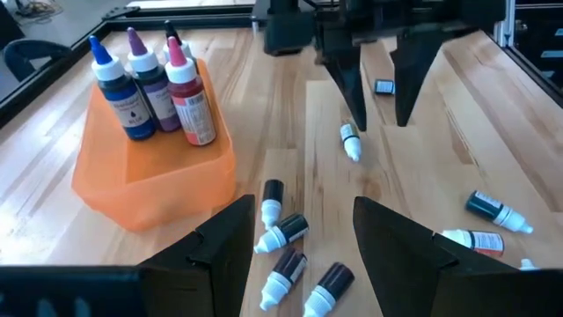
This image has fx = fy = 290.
Which way do you tap the blue-labelled bottle at column 118, row 87, right or left in this view, to open the gap between it and the white cap at column 278, row 285?
left
If the photo were rotated 90 degrees clockwise, would the blue-labelled bottle at column 118, row 87 appear above or below the white cap at column 278, row 285?
above
If a scanner read this picture from top to bottom, which of the blue-labelled bottle at column 118, row 87 or the white cap at column 278, row 285 would get scanned first?
the blue-labelled bottle
